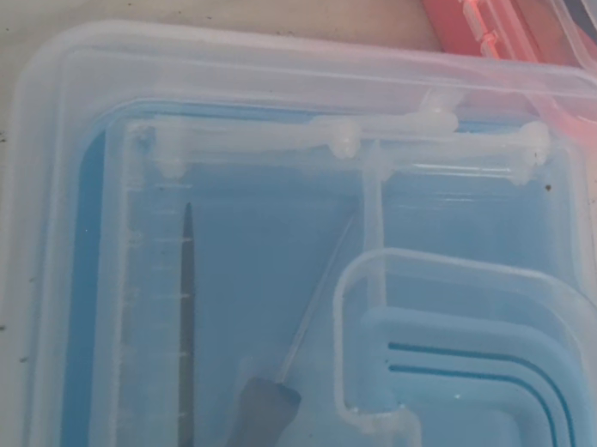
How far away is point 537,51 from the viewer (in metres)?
0.208

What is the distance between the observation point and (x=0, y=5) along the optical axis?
278 millimetres

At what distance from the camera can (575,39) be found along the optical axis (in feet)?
0.625

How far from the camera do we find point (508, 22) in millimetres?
210

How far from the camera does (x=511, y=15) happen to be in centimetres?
21.0
